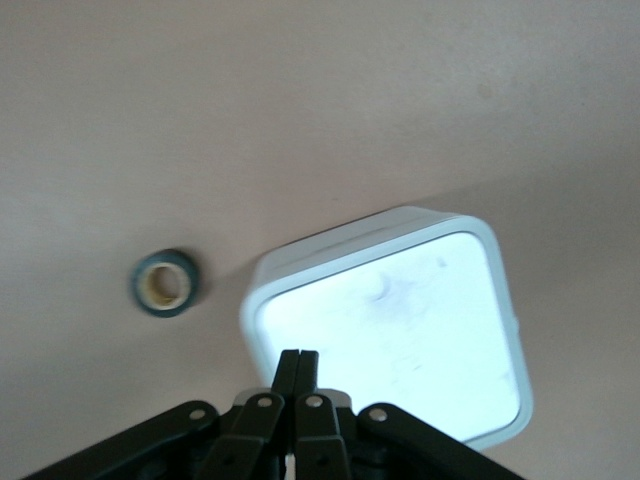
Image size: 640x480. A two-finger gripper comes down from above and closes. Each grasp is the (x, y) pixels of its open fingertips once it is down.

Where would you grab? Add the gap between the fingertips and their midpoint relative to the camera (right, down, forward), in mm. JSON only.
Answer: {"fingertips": [[114, 293], [217, 274]], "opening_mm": 83, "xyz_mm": [-127, 32, 313]}

